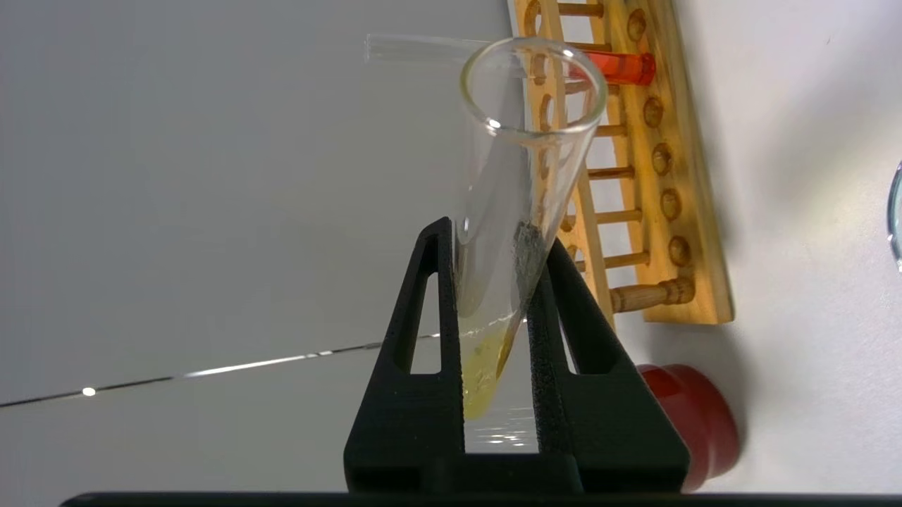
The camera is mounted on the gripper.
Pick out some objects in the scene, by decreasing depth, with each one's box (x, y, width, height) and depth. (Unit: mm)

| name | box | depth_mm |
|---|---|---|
| red container | [571, 50, 85, 36] | 280 |
| wooden test tube rack | [514, 0, 220, 325] | 280 |
| red container | [638, 364, 102, 128] | 264 |
| clear glass dish | [887, 163, 15, 109] | 181 |

